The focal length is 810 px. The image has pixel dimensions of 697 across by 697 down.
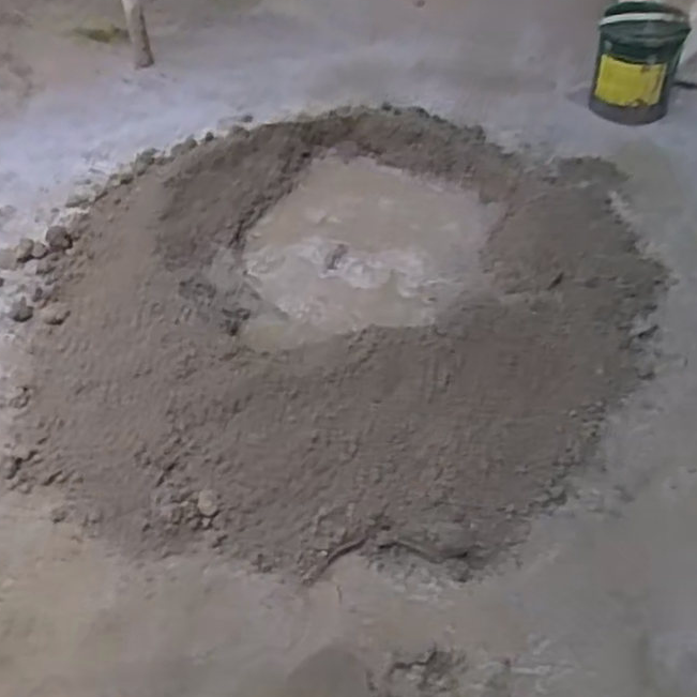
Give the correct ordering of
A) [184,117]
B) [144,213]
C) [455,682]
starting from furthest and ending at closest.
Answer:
[184,117] → [144,213] → [455,682]

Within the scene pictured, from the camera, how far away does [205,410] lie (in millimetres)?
1064

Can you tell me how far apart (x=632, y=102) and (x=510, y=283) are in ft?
1.885

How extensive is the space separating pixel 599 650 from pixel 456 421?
30.3cm

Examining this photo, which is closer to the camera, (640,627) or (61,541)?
(640,627)

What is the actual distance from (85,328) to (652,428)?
2.771 feet

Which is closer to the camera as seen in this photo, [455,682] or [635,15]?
[455,682]

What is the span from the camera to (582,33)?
67.51 inches

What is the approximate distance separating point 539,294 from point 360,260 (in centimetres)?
29.9

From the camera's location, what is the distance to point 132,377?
3.745ft

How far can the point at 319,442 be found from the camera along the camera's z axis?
103.6 centimetres

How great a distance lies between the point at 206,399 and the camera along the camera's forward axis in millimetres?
1069

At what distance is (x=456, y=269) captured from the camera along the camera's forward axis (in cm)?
126.4

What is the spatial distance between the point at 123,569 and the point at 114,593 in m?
0.034

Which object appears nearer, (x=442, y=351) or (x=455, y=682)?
(x=455, y=682)

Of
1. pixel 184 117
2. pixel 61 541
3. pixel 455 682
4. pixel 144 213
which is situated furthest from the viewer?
pixel 184 117

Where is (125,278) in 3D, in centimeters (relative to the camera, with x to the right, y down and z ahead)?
(-35.4, -11.1, 127.3)

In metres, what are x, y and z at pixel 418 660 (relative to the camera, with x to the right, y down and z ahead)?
(0.076, 0.342, 0.910)

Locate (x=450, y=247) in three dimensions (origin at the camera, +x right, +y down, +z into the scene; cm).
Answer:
(16.3, -16.2, 130.7)

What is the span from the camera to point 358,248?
133.2 centimetres

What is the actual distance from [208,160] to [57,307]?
36.8 centimetres

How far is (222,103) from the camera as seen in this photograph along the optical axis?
5.940ft

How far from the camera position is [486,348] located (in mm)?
1084
